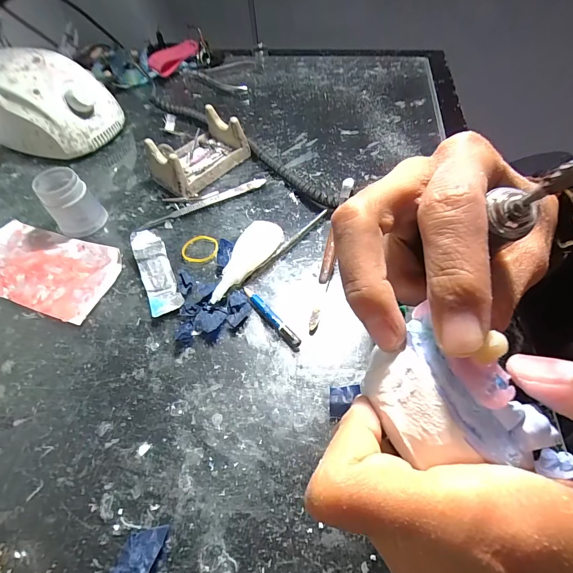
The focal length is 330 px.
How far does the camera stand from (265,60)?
51.1cm

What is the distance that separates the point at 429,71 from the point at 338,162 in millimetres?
243

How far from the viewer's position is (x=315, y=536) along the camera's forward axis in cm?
18.5

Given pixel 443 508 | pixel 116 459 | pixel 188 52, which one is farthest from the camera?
pixel 188 52

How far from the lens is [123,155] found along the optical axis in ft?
1.339

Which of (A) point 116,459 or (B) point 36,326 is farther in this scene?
(B) point 36,326

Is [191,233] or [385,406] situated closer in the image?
[385,406]

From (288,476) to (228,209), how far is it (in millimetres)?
241

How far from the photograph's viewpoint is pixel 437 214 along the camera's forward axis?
0.302 feet

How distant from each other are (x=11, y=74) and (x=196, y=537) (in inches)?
18.45

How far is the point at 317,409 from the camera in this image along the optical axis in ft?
0.730

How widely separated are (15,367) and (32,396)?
0.031m

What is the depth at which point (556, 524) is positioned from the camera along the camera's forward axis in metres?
0.076

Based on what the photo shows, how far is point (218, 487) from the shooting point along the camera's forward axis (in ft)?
0.657

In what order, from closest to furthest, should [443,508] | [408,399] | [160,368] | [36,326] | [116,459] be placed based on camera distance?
[443,508] < [408,399] < [116,459] < [160,368] < [36,326]

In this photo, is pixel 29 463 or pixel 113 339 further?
pixel 113 339

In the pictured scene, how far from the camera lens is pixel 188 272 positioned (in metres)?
0.292

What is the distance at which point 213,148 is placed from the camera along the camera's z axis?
37.7 centimetres

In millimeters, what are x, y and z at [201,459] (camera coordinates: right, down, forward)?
(-53, 108, 208)

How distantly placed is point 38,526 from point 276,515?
0.138 m

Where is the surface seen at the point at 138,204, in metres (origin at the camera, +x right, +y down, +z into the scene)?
(-0.155, -0.086, 0.348)

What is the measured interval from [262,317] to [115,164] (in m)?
0.289

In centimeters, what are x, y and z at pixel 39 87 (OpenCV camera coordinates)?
(-26.0, -21.0, 35.3)
